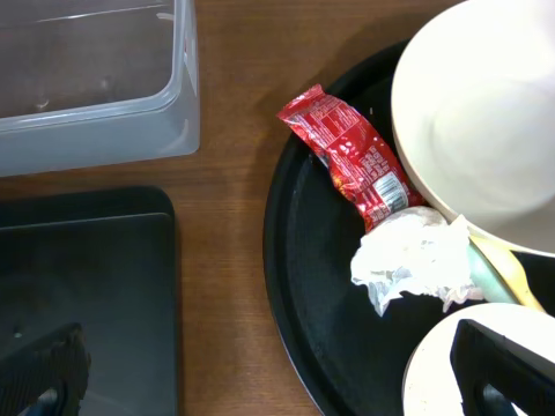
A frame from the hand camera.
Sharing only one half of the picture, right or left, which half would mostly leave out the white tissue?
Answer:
left
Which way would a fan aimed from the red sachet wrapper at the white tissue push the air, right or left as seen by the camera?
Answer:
right
